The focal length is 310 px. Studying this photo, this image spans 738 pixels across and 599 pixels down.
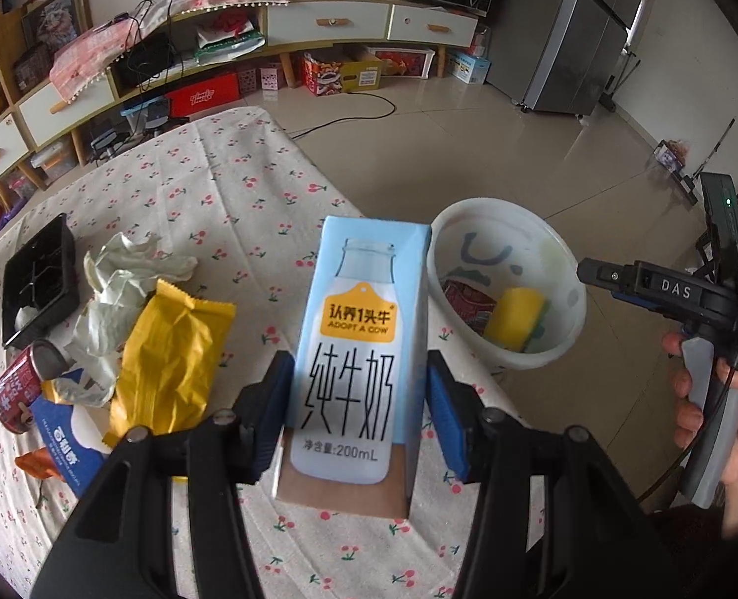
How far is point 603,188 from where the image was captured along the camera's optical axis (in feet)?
3.22

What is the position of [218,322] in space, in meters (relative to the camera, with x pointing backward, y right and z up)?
(-0.166, -0.090, -0.015)

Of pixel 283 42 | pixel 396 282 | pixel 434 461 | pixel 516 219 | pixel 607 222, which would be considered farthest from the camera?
pixel 607 222

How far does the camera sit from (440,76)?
1186mm

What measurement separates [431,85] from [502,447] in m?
1.49

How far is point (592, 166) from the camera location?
3.461ft

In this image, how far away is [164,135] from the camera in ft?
0.93

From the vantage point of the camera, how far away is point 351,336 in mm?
102

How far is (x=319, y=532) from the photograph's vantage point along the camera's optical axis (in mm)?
144

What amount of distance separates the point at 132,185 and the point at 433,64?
1460 millimetres

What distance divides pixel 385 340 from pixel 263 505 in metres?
0.14

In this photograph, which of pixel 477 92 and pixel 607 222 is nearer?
pixel 607 222

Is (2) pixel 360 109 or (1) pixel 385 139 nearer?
(1) pixel 385 139

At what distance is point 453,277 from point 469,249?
0.194 ft

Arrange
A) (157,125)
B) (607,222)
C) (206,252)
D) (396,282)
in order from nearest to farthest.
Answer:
1. (396,282)
2. (206,252)
3. (157,125)
4. (607,222)

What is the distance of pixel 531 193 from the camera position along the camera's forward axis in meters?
0.83

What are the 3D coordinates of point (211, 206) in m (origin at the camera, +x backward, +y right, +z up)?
(-0.242, -0.144, 0.084)

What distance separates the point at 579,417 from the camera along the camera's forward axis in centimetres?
52.7

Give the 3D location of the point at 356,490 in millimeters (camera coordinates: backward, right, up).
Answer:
(-82, -3, -61)

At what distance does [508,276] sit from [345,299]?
34.7cm

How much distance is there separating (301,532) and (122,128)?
4.176 feet

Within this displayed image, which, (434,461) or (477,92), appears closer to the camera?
(434,461)

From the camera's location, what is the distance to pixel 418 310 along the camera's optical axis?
0.350 ft
